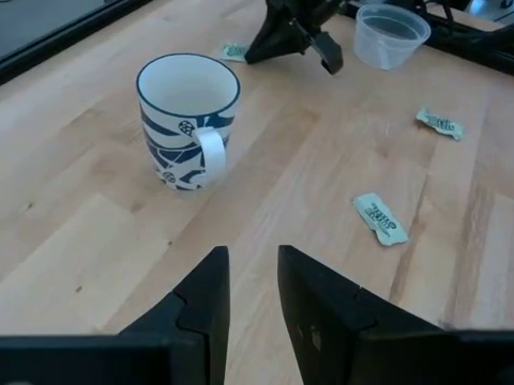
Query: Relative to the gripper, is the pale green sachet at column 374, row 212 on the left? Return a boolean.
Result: false
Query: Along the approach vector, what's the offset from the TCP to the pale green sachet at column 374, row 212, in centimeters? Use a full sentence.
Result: The approach-axis offset between the TCP and the pale green sachet at column 374, row 212 is 23.8cm.
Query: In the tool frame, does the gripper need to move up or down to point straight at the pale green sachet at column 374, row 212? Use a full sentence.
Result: For pointing at the pale green sachet at column 374, row 212, the required vertical shift in the tool frame is down.
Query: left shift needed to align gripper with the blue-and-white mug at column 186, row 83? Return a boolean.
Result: true
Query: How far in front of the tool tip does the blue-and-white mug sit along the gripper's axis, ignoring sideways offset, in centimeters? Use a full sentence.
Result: The fingertips would come level with the blue-and-white mug after a forward move of 23.9cm.
